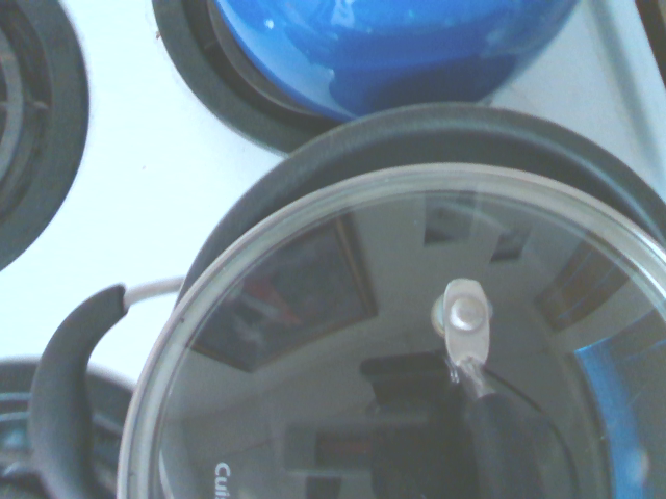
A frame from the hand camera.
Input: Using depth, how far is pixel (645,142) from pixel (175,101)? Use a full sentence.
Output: distance from pixel (645,142) to pixel (175,101) is roughly 0.221 metres
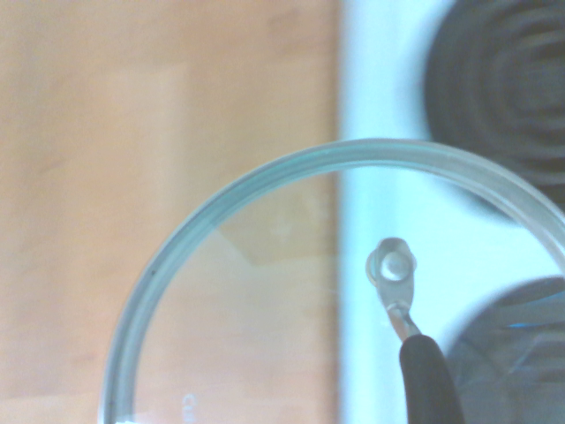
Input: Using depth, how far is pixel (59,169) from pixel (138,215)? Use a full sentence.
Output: distance from pixel (59,169) to pixel (138,215) is roughly 0.061 metres
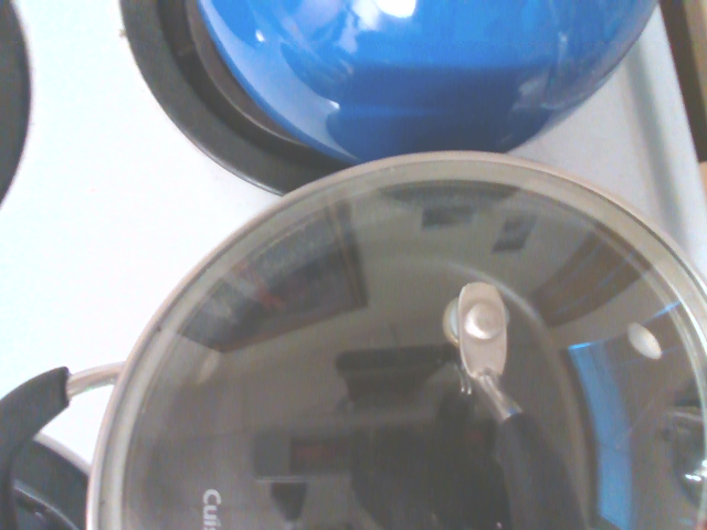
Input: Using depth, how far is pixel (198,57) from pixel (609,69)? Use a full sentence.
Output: distance from pixel (198,57) to pixel (609,69) is roughly 0.150 metres
